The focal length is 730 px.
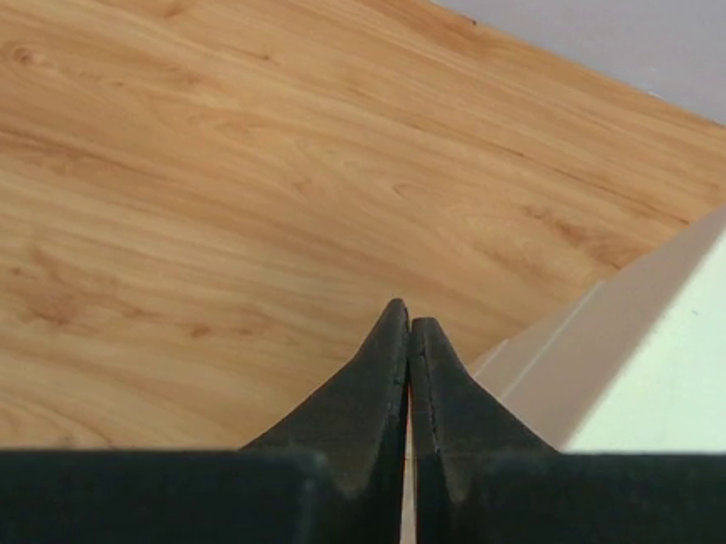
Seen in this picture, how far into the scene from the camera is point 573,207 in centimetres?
45.5

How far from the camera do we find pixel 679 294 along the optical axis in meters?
0.16

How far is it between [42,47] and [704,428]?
390mm

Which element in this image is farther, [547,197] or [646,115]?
[646,115]

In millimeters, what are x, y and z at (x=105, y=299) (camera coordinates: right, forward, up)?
(-126, 368, -13)

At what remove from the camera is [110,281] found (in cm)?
37.1

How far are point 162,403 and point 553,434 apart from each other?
0.25 metres

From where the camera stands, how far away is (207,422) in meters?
0.36

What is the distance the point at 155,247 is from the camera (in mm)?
383

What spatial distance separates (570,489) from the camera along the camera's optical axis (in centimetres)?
3.3

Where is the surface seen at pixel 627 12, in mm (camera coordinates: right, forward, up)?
(172, 450, 168)

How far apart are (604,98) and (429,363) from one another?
17.16 inches

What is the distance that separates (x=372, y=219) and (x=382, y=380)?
0.32 metres

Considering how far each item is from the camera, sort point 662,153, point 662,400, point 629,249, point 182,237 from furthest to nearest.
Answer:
point 662,153 → point 629,249 → point 182,237 → point 662,400

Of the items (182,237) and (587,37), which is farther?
(587,37)

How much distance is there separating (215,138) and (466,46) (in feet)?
0.60

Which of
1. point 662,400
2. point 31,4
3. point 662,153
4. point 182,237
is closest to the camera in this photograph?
point 662,400

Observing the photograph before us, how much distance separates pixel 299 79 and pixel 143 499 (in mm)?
425

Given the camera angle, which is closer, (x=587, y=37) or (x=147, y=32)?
(x=147, y=32)

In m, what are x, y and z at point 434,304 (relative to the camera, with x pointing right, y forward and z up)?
(0.041, 0.408, -0.018)

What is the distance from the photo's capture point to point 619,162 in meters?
0.48

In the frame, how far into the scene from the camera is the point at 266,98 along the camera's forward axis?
42.8 centimetres

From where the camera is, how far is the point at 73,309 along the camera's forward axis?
14.27 inches
